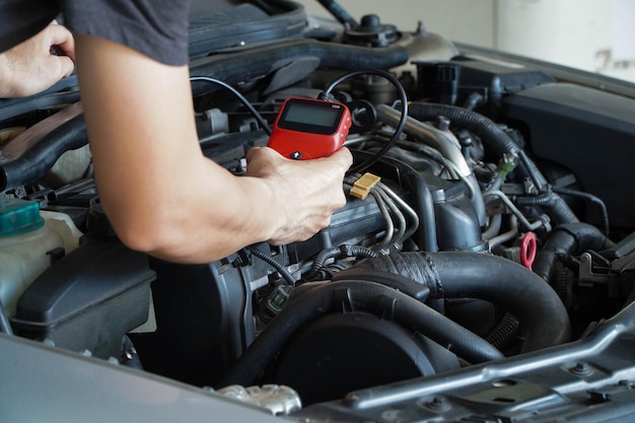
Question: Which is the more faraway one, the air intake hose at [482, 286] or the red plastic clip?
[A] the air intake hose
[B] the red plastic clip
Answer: [B]

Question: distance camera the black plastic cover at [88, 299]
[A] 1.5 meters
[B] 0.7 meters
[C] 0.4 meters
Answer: [A]

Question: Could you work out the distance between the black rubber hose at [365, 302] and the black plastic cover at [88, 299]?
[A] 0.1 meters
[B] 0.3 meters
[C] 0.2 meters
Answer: [B]

